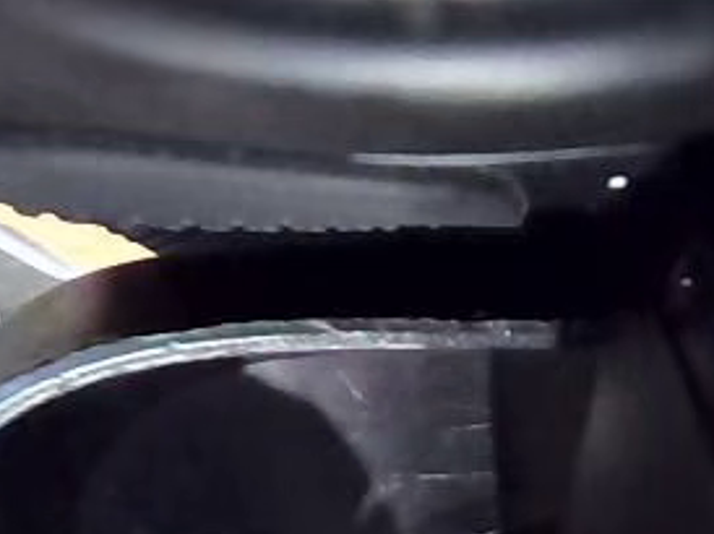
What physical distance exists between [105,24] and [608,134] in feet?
0.10

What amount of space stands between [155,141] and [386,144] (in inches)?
0.64

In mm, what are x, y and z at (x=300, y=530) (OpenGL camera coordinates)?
(-9, -43, -122)

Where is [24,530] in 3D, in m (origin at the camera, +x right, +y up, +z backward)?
(-0.048, -0.038, -0.111)

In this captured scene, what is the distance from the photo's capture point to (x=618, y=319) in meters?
0.07

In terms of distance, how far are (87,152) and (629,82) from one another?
0.04 m

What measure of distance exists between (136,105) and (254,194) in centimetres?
1.0

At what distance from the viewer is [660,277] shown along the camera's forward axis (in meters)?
0.06

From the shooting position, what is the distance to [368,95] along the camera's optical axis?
2.05 inches

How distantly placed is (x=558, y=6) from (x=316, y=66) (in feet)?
0.05

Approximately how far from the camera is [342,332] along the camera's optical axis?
0.08 metres

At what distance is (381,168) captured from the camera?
0.06 metres

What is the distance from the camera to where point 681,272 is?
0.06 meters

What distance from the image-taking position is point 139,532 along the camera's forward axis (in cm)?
11.9

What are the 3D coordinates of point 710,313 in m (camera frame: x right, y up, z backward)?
(0.024, -0.003, -0.052)

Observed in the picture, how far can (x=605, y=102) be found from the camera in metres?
0.05

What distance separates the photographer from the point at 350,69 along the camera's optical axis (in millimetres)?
51
